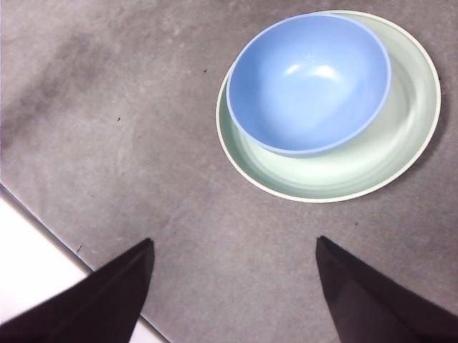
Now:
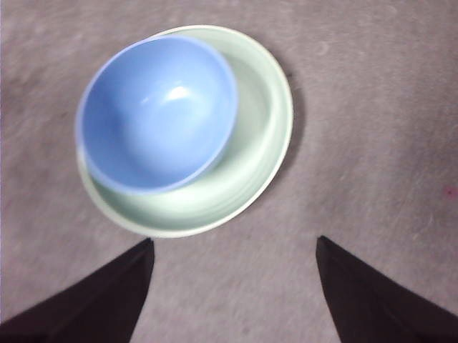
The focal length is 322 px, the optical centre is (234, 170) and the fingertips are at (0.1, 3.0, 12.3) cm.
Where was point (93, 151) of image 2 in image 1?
[234, 103]
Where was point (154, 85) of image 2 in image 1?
[299, 59]
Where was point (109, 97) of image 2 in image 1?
[256, 61]
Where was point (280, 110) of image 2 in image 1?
[423, 110]
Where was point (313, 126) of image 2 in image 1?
[453, 134]
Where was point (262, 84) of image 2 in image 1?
[408, 80]
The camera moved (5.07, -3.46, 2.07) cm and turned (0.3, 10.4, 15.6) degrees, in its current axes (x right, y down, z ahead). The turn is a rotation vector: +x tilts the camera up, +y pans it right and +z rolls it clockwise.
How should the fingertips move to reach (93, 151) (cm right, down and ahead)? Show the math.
Match in image 1: (234, 103)
Lens distortion: small
Corrected for the turn = (234, 103) rotated by (-0.3, -10.4, -15.6) degrees = (157, 114)
Parallax in x = 157 - 93 = 64 px
Pixels from centre = 157 - 234 = -77 px
Depth = (focal length · move right - pixels from centre · move ahead) / parallax = (322 · 5.07 - (-77) · 2.07) / 64 = (1632.54 - (-159.39)) / 64 = 1791.93 / 64 = 28.0 cm
Right of the camera = (x - centre x) · depth / focal length = (93 - 234) · 28.0 / 322 = -12.3 cm
Down from the camera = (y - centre y) · depth / focal length = (151 - 170) · 28.0 / 322 = -1.7 cm
From the fingertips = (right, down, depth) - fingertips = (-12.3, -1.7, 28.0) - (0.1, 3.0, 12.3) = (-12.4, -4.7, 15.7) cm
Would closing now pinch that exact spot? no
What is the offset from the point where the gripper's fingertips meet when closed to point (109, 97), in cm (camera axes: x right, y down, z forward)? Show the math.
Match in image 1: (256, 61)
Lens distortion: small
Corrected for the turn = (256, 61) rotated by (-0.3, -10.4, -15.6) degrees = (168, 68)
Parallax in x = 168 - 109 = 59 px
Pixels from centre = 168 - 234 = -66 px
Depth = (focal length · move right - pixels from centre · move ahead) / parallax = (322 · 5.07 - (-66) · 2.07) / 59 = (1632.54 - (-136.62)) / 59 = 1769.16 / 59 = 30.0 cm
Right of the camera = (x - centre x) · depth / focal length = (109 - 234) · 30.0 / 322 = -11.6 cm
Down from the camera = (y - centre y) · depth / focal length = (97 - 170) · 30.0 / 322 = -6.8 cm
From the fingertips = (right, down, depth) - fingertips = (-11.6, -6.8, 30.0) - (0.1, 3.0, 12.3) = (-11.7, -9.8, 17.7) cm
Would closing now pinch that exact spot? no
